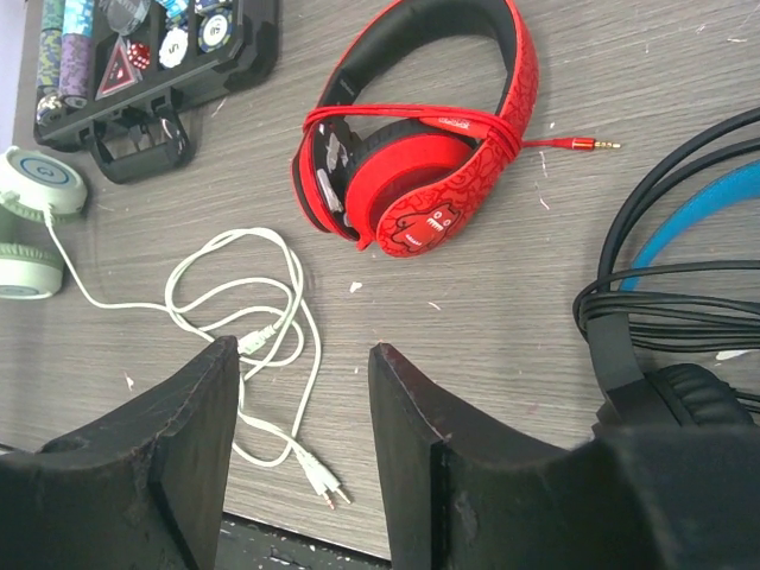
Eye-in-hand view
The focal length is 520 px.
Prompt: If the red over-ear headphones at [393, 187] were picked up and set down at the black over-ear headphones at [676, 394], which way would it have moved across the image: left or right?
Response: right

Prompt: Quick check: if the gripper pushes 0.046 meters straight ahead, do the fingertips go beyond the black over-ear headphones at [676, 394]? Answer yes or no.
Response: Yes

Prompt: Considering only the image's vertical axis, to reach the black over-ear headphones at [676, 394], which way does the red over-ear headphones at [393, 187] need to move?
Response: down

